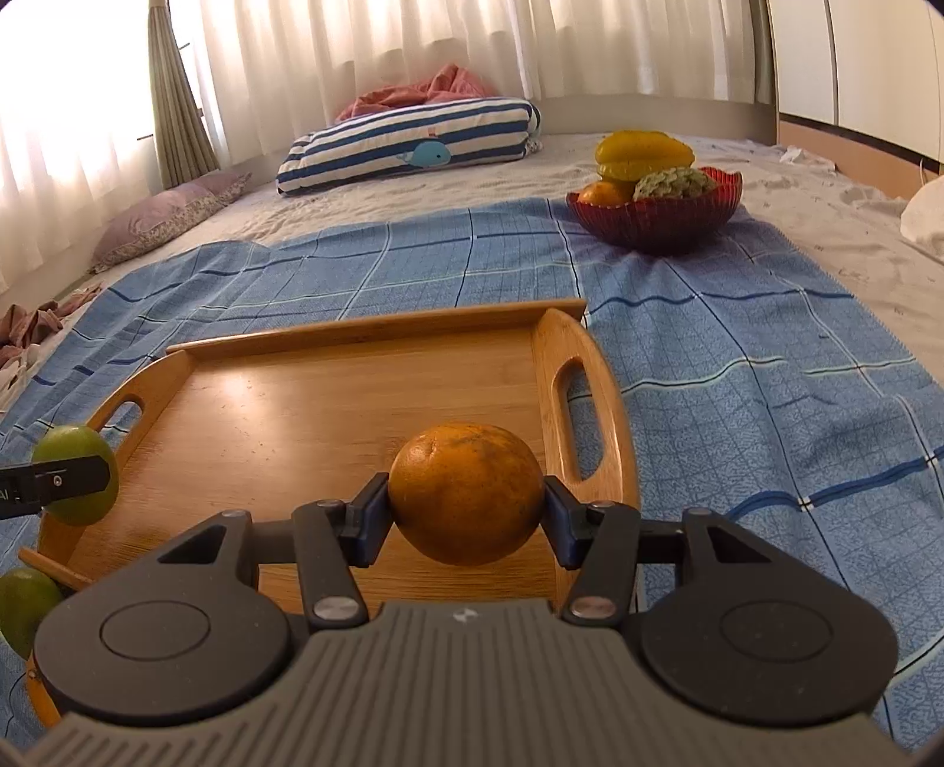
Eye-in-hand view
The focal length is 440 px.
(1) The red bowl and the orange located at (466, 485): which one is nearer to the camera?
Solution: The nearer one is the orange.
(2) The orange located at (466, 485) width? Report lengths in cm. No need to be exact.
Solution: It's about 4 cm across.
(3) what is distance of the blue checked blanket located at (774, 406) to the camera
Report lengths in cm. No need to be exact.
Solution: Roughly 21 cm from the viewpoint.
